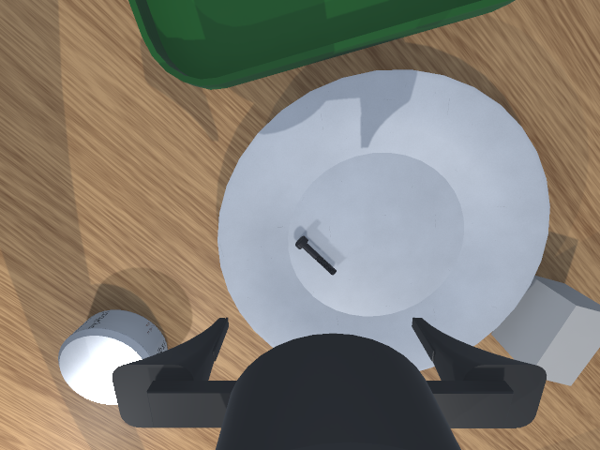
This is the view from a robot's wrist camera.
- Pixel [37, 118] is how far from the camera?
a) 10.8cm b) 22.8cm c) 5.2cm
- b) 22.8cm
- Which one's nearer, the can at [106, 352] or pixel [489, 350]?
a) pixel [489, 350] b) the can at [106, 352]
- b) the can at [106, 352]
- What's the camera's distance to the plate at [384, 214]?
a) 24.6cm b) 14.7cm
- a) 24.6cm
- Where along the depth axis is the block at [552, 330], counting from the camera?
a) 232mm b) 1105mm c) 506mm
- a) 232mm
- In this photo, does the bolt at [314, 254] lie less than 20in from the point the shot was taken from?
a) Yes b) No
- a) Yes
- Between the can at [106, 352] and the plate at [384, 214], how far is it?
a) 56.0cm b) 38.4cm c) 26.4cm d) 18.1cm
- c) 26.4cm
